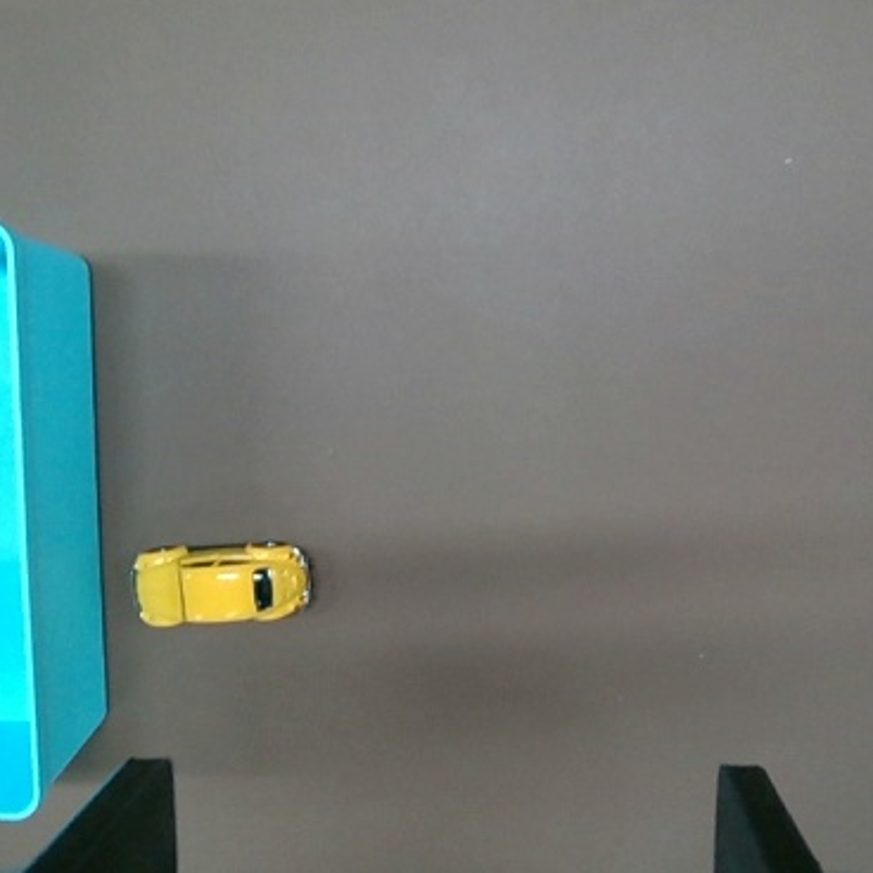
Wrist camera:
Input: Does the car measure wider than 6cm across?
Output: no
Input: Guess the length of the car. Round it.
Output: 11cm
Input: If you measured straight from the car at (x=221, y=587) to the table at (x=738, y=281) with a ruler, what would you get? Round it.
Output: 36cm
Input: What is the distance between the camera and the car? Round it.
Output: 55cm
